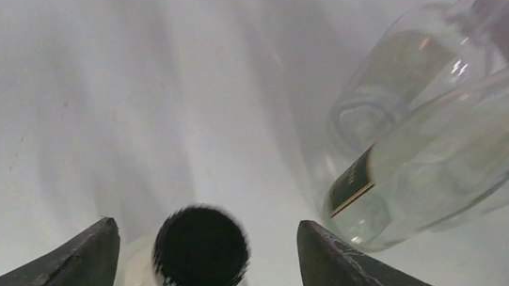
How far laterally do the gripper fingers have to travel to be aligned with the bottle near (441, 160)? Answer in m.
right: 0.156 m
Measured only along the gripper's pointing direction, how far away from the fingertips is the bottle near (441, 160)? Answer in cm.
around 9.9 cm
